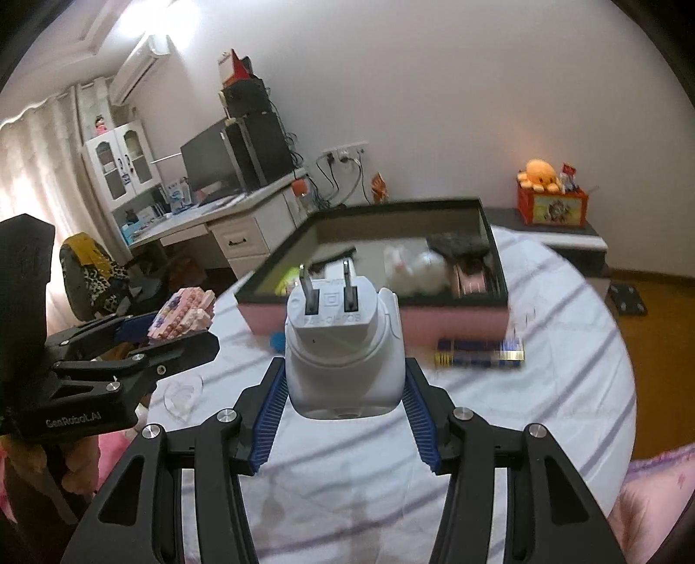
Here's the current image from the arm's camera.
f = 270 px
checking depth order, the white plush toy at (x=413, y=264) or the donut at (x=182, y=314) nearer the camera? The donut.
checking depth order, the white plug adapter at (x=342, y=342) or the spot at pixel (x=247, y=118) nearer the camera? The white plug adapter at (x=342, y=342).
checking depth order, the spot at pixel (x=296, y=518) or the spot at pixel (x=445, y=155) nearer the camera? The spot at pixel (x=296, y=518).
checking depth order, the spot at pixel (x=520, y=102) or the spot at pixel (x=493, y=400) nearer the camera? The spot at pixel (x=493, y=400).
checking depth order, the spot at pixel (x=239, y=125) or the spot at pixel (x=397, y=346) nearer the camera? The spot at pixel (x=397, y=346).
